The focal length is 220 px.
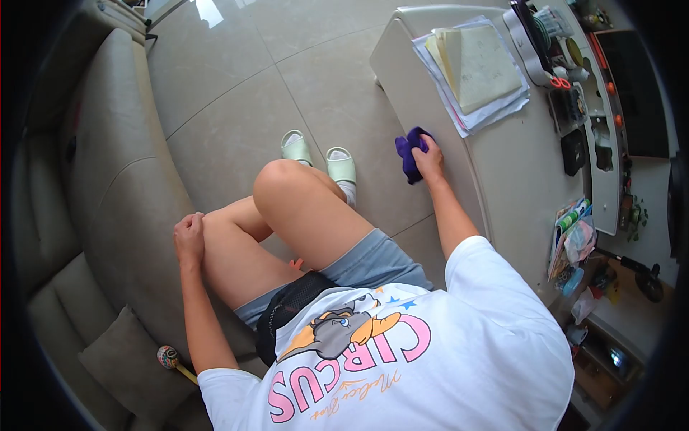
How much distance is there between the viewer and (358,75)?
0.706 metres

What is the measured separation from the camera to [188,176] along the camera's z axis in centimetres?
68.8

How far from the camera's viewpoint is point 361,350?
7.85 inches

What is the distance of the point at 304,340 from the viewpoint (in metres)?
0.236

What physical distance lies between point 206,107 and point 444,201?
842 millimetres

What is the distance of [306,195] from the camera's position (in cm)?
33.1

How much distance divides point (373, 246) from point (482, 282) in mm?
196

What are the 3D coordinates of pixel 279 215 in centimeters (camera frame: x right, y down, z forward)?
(-10.8, 1.1, 33.5)

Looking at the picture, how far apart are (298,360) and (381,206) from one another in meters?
0.672

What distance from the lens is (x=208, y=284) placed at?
36.3 centimetres

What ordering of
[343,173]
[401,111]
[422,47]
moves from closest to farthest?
[422,47] < [401,111] < [343,173]

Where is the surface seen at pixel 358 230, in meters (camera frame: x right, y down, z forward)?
(0.017, 0.038, 0.373)

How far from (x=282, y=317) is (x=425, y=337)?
239mm

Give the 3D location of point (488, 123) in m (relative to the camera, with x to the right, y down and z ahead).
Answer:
(0.304, -0.185, 0.386)

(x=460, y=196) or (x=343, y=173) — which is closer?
(x=460, y=196)

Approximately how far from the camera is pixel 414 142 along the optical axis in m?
0.506

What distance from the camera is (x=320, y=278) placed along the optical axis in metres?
0.391

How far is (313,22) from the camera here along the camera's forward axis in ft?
2.075

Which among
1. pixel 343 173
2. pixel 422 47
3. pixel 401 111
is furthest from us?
pixel 343 173

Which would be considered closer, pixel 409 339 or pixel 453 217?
pixel 409 339

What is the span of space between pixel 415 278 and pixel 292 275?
0.264 meters

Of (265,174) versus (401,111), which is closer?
(265,174)

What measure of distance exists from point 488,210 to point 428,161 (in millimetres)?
184
